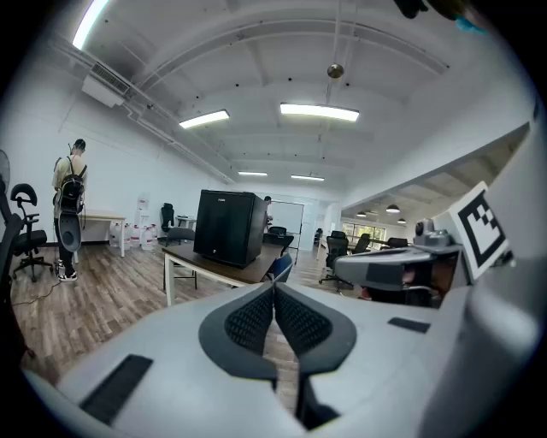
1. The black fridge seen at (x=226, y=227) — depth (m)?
0.82 meters
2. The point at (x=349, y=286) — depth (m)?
2.40 meters
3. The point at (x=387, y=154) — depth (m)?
2.42 meters
